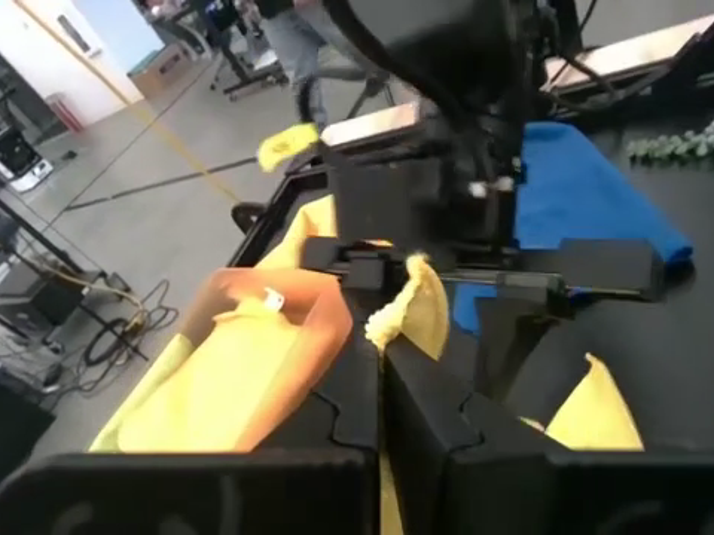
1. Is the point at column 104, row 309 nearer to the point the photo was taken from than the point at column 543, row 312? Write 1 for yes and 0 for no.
0
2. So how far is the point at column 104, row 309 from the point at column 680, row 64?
117.5 in
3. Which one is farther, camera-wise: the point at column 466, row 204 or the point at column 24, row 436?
the point at column 24, row 436
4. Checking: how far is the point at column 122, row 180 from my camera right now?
174.2 in
